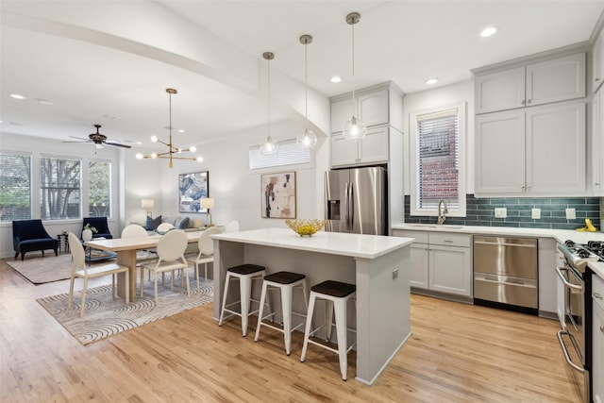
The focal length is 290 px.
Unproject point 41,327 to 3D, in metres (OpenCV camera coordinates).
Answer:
(-2.70, 1.30, 2.96)

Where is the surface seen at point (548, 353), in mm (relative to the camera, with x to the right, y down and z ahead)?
(2019, 1243, 2340)

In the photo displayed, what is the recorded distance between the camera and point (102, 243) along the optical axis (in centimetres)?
371

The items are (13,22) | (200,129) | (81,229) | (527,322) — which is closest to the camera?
(13,22)

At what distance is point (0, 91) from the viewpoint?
3.96m

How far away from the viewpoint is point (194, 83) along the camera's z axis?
3.85 metres

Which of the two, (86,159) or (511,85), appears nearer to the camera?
(511,85)

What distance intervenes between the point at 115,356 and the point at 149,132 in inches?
208

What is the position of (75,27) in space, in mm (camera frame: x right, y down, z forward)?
(-1532, -1172, 1931)

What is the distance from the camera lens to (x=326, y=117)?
4.35 m

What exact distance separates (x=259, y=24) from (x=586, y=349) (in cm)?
337

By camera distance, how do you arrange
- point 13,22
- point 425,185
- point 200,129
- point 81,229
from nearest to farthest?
point 13,22 < point 425,185 < point 200,129 < point 81,229

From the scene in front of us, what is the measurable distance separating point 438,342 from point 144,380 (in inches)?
94.3

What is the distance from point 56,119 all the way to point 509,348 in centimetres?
754

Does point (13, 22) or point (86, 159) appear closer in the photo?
point (13, 22)

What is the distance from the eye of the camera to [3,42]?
2.80 metres

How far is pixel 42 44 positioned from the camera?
286 centimetres

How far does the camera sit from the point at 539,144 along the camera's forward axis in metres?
3.16

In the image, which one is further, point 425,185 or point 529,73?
point 425,185

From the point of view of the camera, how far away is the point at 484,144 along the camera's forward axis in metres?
3.49

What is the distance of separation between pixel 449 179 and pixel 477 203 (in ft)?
1.54

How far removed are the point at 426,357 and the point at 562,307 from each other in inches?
55.3

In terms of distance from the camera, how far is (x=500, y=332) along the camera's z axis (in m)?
2.71
